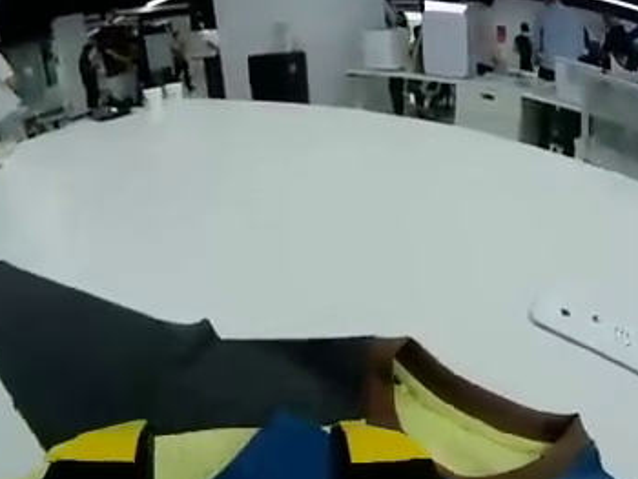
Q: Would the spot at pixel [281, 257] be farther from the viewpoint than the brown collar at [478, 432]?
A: Yes.
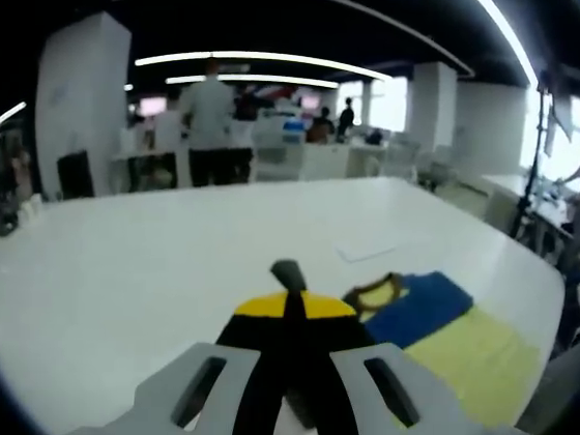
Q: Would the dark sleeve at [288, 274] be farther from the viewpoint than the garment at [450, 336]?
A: No.
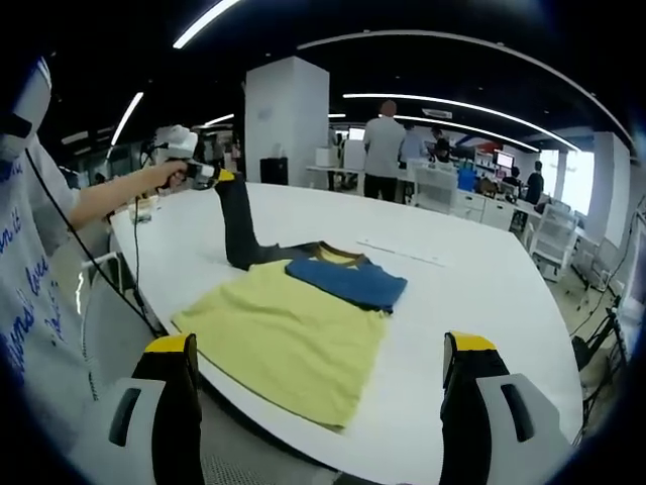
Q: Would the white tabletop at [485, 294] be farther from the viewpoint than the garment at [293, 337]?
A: Yes.
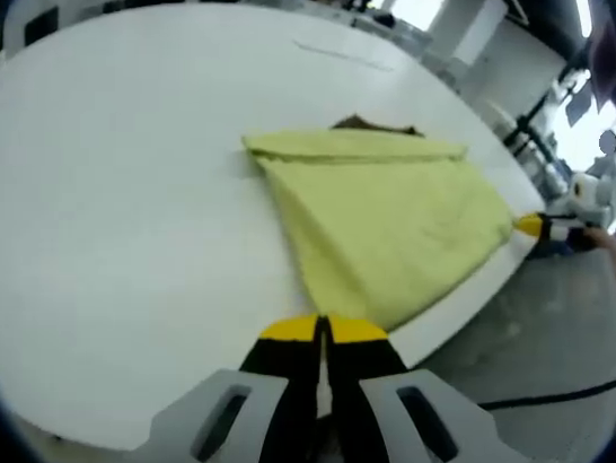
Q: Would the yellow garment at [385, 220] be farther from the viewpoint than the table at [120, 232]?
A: Yes.
